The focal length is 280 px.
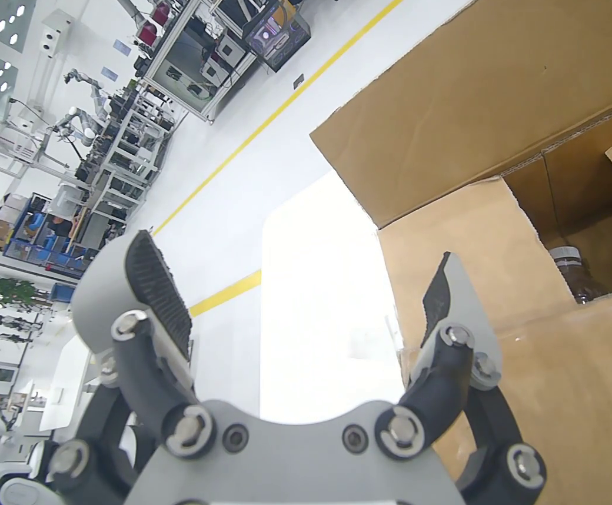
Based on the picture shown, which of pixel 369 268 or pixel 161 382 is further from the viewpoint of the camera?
pixel 369 268

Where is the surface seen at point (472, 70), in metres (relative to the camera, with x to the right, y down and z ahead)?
(0.133, -0.144, 0.211)

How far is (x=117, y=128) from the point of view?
12.881 feet

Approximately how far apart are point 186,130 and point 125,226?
1.876 meters

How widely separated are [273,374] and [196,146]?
3437 mm

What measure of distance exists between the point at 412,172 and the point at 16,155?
573.5 cm

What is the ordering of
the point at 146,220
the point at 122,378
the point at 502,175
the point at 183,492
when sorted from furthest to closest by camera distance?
the point at 146,220 > the point at 502,175 > the point at 122,378 > the point at 183,492

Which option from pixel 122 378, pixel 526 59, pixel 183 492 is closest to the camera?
pixel 183 492

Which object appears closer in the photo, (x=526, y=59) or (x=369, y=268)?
(x=526, y=59)

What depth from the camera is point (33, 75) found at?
13.692 feet

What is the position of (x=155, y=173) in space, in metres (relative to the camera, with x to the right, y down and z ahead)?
(-2.330, -1.224, 4.183)

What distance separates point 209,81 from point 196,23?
593mm

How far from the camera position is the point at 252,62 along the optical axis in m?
2.990

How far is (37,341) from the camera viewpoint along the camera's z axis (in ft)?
15.073

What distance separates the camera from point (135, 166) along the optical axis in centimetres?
407.9

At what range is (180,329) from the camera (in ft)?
0.347

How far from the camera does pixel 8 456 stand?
266.8 centimetres

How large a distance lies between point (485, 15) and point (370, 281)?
14.23 inches

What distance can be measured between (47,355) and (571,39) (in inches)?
249.67

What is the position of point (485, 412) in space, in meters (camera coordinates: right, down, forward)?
(0.049, 0.044, 0.076)

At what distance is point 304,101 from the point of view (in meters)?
2.015

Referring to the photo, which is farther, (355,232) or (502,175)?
(355,232)

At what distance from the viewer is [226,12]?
2.368 meters
